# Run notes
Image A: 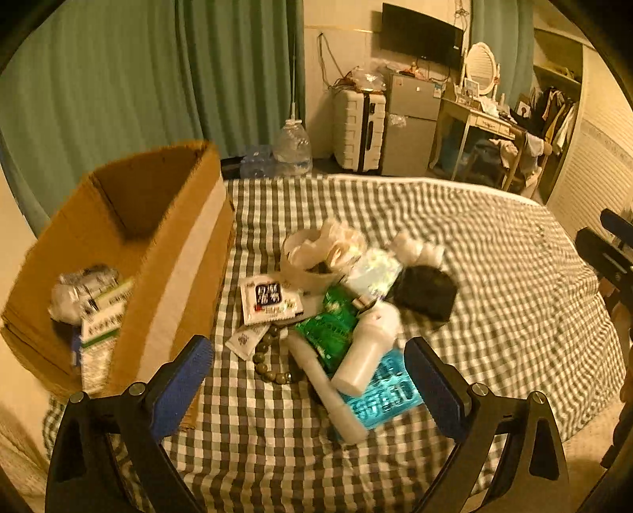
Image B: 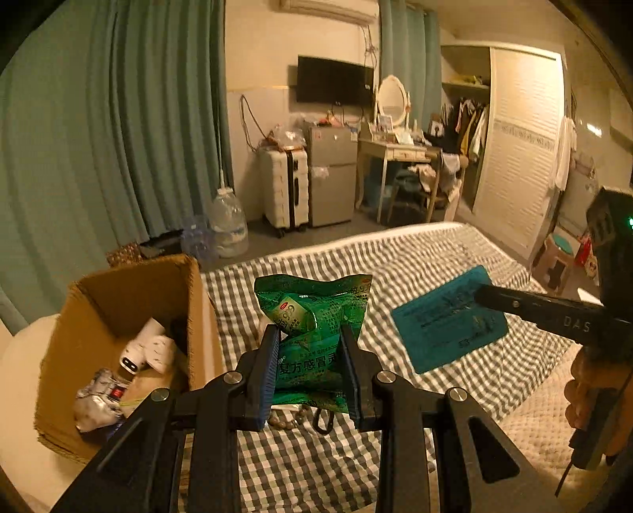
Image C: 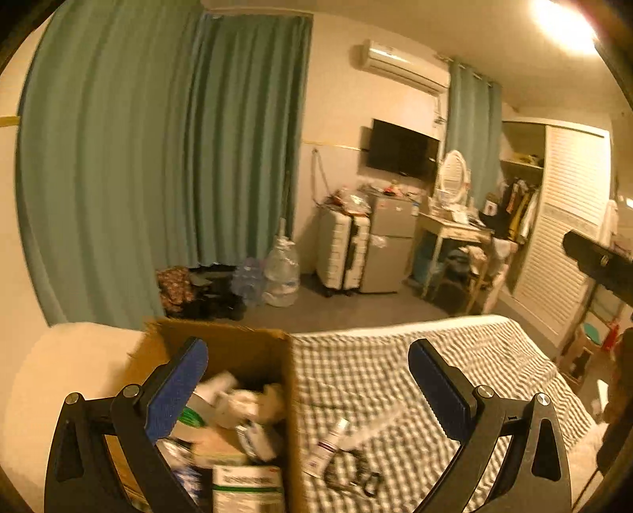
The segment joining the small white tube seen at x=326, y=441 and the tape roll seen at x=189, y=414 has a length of 8.3 inches.
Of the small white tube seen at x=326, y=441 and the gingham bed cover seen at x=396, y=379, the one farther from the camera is the gingham bed cover.
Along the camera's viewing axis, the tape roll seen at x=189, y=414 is 9.8 inches out.
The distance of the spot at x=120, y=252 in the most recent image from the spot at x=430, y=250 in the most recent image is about 84.3 inches.
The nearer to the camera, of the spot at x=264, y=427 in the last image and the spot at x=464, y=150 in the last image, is the spot at x=264, y=427 in the last image.
